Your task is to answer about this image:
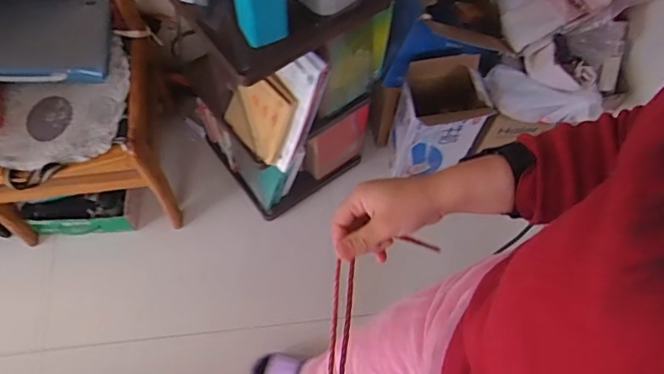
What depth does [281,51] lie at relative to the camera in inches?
38.46

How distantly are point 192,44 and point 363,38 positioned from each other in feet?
1.574

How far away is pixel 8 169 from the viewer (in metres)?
1.106

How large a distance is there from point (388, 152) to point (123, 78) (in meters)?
0.818

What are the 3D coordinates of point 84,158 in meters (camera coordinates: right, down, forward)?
(-0.545, -0.062, 1.130)

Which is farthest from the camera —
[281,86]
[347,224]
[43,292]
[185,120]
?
[185,120]

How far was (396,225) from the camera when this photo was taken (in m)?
0.468

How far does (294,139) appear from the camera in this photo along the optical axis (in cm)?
112.2

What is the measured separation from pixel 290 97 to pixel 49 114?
0.577 m

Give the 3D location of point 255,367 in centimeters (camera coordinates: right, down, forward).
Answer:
(-19.1, 45.1, 128.7)

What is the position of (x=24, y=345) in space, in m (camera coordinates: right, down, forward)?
(-0.812, 0.420, 1.357)

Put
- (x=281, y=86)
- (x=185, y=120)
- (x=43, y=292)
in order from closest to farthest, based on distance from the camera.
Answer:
(x=281, y=86), (x=43, y=292), (x=185, y=120)

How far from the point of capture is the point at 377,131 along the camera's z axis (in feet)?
5.731

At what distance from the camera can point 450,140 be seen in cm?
140.7

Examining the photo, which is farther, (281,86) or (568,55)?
(568,55)

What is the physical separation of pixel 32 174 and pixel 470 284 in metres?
0.974

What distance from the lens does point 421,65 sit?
1.292 meters

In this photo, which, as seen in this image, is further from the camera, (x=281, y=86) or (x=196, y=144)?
(x=196, y=144)

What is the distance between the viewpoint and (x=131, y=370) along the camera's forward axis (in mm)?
1263

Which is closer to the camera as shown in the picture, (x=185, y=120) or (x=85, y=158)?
(x=85, y=158)

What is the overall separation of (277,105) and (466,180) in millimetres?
677

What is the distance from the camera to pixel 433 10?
4.523 ft

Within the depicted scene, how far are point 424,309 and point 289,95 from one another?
56.7 cm
